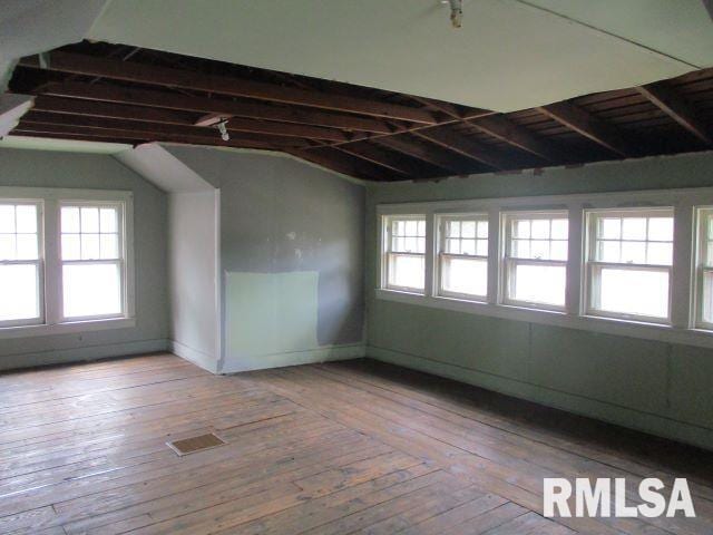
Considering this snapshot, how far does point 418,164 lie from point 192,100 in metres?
3.21

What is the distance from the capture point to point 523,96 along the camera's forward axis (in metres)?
3.55

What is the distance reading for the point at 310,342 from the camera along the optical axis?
743cm

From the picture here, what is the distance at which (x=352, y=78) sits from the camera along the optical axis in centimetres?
317

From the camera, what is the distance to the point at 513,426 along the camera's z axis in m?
5.09

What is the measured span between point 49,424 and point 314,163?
413 cm

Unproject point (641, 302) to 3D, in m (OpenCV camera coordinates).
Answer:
(2.52, 0.31, 5.08)

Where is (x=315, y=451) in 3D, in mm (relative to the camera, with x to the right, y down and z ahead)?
(-318, 1442, 4492)

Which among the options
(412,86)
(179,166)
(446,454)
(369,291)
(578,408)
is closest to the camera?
(412,86)

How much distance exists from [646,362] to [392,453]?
2.35 meters

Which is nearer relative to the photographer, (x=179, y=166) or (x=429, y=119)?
(x=429, y=119)

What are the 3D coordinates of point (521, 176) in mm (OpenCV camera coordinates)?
(1688, -926, 5859)

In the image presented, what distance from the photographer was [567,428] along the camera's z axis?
5035 millimetres

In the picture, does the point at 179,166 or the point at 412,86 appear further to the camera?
the point at 179,166

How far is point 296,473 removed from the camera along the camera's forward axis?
4109 mm

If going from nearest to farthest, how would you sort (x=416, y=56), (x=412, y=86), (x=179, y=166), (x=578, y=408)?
(x=416, y=56)
(x=412, y=86)
(x=578, y=408)
(x=179, y=166)

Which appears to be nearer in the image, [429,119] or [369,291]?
[429,119]

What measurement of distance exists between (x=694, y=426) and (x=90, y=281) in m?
6.82

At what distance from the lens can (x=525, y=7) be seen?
213 centimetres

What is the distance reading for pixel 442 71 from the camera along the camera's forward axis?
3055 mm

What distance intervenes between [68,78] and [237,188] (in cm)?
282

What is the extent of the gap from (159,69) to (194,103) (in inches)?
28.6

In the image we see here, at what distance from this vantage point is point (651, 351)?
4.92 metres
